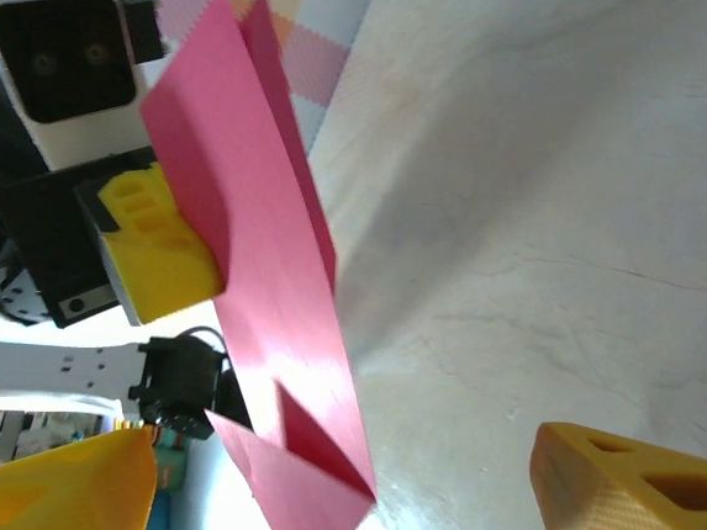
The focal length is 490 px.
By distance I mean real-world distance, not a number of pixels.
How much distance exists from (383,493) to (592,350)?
7.14 inches

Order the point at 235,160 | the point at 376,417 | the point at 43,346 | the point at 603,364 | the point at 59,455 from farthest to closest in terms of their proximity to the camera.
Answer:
the point at 43,346 > the point at 376,417 > the point at 603,364 > the point at 235,160 > the point at 59,455

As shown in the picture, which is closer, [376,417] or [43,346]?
[376,417]

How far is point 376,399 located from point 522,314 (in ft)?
0.483

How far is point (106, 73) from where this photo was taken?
0.579ft

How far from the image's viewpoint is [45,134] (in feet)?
0.578

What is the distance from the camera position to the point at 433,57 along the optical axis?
43.7 centimetres

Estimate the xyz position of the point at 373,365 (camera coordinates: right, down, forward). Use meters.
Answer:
(0.015, 0.080, 0.385)

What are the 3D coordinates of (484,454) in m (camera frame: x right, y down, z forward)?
(0.071, 0.102, 0.263)

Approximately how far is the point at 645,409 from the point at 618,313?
42 mm

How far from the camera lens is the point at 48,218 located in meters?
0.182

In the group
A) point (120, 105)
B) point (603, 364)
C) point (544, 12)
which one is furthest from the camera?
point (544, 12)

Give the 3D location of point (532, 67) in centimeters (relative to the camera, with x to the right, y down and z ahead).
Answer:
(11.4, -12.7, 31.5)

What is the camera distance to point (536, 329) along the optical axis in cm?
25.5

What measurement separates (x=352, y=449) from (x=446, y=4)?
448 millimetres

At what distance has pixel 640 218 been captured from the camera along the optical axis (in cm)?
22.1

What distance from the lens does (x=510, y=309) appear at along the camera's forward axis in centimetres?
27.5

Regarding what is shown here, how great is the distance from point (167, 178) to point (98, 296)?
8.5cm

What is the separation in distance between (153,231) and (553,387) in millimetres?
194

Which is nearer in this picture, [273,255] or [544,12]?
[273,255]

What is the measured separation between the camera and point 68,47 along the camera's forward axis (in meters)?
0.164

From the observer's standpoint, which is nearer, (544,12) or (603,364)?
(603,364)

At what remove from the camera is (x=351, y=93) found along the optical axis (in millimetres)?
605
